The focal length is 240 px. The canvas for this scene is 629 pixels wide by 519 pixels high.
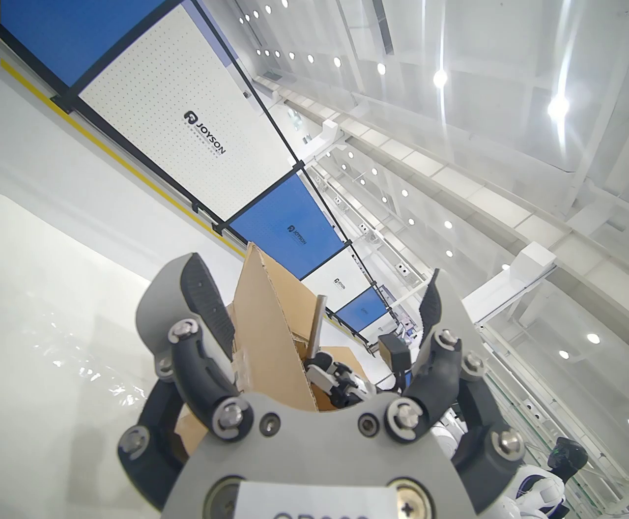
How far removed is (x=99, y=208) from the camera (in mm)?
1247

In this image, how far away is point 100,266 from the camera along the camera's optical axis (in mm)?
380

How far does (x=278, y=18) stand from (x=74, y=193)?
10.763 meters

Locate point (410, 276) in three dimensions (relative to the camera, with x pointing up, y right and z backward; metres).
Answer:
(-0.575, 3.008, -7.922)

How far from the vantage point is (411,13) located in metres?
4.840

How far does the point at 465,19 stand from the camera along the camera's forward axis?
408.6 cm

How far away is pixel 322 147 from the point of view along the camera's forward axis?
8.450m

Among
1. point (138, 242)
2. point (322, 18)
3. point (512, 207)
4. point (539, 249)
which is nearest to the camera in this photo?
point (138, 242)

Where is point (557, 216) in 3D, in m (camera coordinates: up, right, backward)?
(1.008, 5.475, -5.081)

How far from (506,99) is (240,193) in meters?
5.767

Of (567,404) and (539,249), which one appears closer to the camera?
(539,249)

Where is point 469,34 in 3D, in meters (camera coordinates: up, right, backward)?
(4.512, 2.939, -4.237)

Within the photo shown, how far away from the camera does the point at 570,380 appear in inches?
253.62

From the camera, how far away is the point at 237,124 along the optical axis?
1.948 m

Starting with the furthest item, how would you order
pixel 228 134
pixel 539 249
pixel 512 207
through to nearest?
pixel 512 207 > pixel 539 249 > pixel 228 134

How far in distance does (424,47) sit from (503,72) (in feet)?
6.418

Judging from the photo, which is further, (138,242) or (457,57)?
(457,57)

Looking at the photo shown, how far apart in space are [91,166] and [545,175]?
7.319 meters

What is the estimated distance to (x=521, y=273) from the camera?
5.057 m

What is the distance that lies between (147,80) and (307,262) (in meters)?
2.477

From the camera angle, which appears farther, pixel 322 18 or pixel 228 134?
pixel 322 18

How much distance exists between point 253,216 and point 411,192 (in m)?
6.469

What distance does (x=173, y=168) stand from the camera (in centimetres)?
198.0
